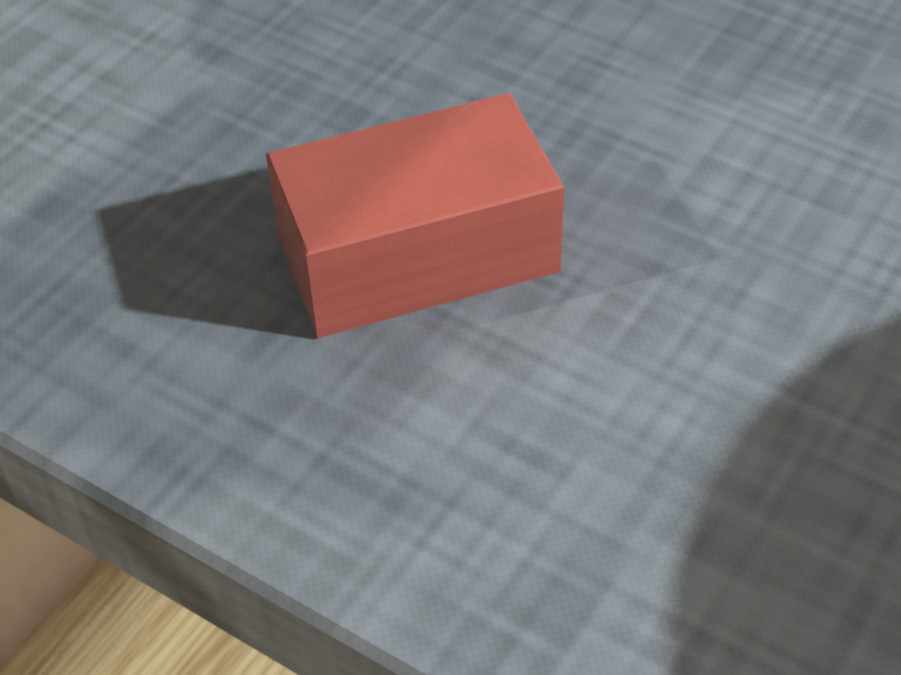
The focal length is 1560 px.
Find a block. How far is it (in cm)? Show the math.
Position in the image: (416, 213)
Edge pixels: (283, 248), (556, 173)
Apparent size = √((556 - 283)² + (248 - 173)²) = 283 px
Actual size ≈ 6.4 cm
Depth = focal length · actual size / apparent size = 1560 · 6.4 / 283 = 35.3 cm
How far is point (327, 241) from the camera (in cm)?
32.6
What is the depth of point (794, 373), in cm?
33.5
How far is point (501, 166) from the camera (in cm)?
33.9
